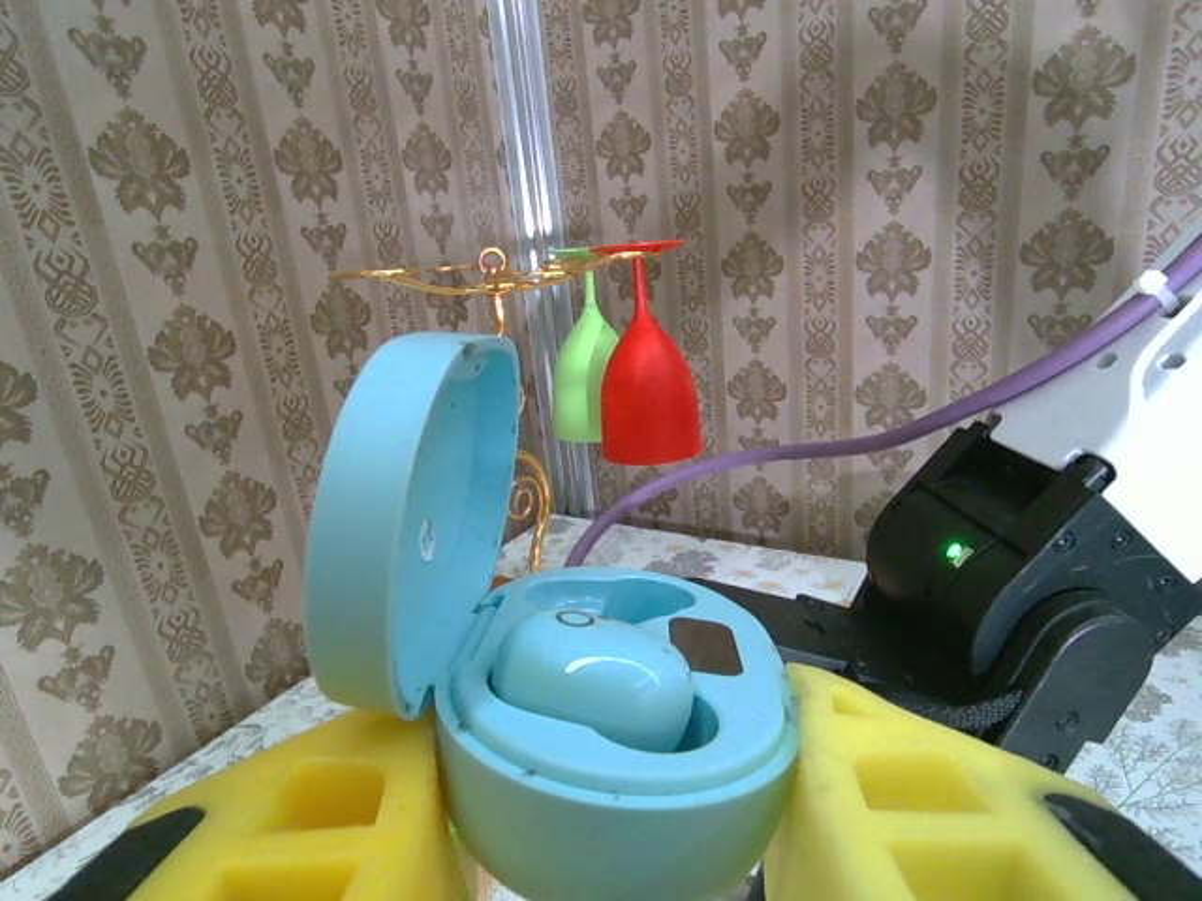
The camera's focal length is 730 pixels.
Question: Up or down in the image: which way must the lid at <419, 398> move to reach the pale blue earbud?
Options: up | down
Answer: down

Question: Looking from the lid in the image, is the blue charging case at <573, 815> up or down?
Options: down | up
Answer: down

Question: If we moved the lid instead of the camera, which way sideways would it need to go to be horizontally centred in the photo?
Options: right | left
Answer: right

